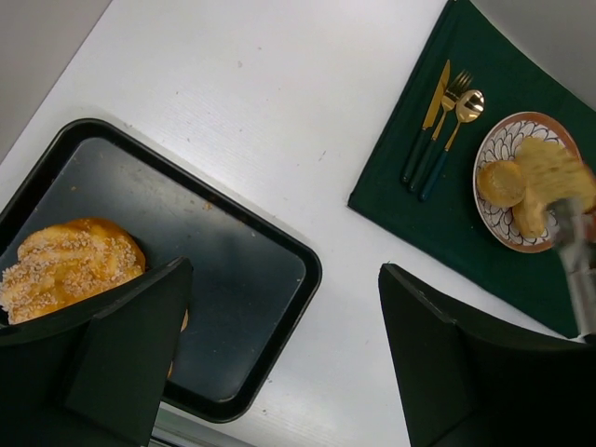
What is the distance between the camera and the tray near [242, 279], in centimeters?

The camera is 45.9 centimeters from the tray near [242, 279].

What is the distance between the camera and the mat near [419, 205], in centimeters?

The camera is 51.6 centimeters from the mat near [419, 205].

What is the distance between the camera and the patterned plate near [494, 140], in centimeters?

The camera is 52.8 centimeters from the patterned plate near [494, 140].

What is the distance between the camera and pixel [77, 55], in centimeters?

The camera is 40.5 centimeters from pixel [77, 55].

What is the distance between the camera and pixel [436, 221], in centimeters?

The camera is 52.3 centimeters from pixel [436, 221].

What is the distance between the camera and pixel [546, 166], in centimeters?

The camera is 50.6 centimeters from pixel [546, 166].

